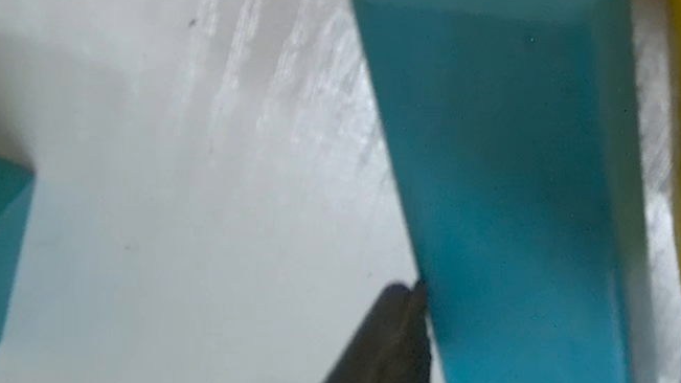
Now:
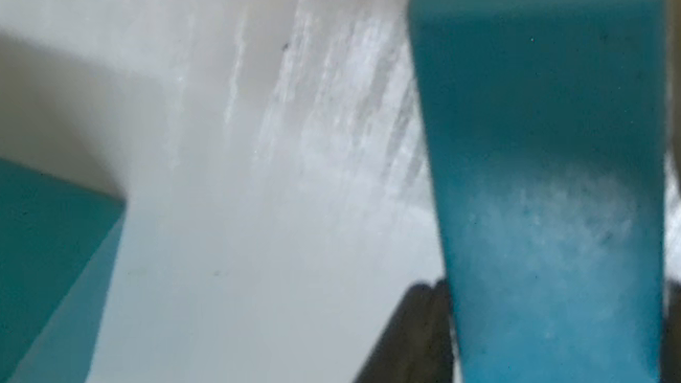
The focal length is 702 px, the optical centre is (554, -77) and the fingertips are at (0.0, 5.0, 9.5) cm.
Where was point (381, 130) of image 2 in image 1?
[290, 110]
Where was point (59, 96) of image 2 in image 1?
out of view
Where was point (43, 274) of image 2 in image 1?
out of view
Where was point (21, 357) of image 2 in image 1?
out of view
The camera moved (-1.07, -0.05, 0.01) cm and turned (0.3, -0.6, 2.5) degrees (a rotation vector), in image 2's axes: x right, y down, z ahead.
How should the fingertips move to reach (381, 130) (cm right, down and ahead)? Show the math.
Same point in image 1: (290, 110)
Lens distortion: small
Corrected for the turn = (290, 110) rotated by (-0.3, 0.6, -2.5) degrees = (306, 124)
Disparity in x = 306 - 381 = -75 px
Pixels from centre = 306 - 554 = -248 px
Depth = (focal length * move right - pixels from centre * move ahead) / disparity = (702 * (-1.07) - (-248) * 0.01) / (-75) = (-751.14 - (-2.48)) / (-75) = -748.66 / (-75) = 10.0 cm
Right of the camera ~ -2.5 cm
Down from the camera ~ 2.8 cm
From the fingertips = (right, down, depth) - fingertips = (-2.5, 2.8, 10.0) - (0.0, 5.0, 9.5) = (-2.5, -2.2, 0.5) cm
Would the fingertips close on that exact spot? no
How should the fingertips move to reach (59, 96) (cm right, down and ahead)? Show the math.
Same point in image 1: out of view, so can't triangulate
Depth ~ 9.8 cm
Right of the camera = (x - centre x) * depth / focal length = (59 - 554) * 9.8 / 702 = -6.9 cm
Down from the camera = (y - centre y) * depth / focal length = (96 - (-77)) * 9.8 / 702 = 2.4 cm
From the fingertips = (right, down, depth) - fingertips = (-6.9, 2.4, 9.8) - (0.0, 5.0, 9.5) = (-6.9, -2.6, 0.3) cm
Would the fingertips close on that exact spot? no
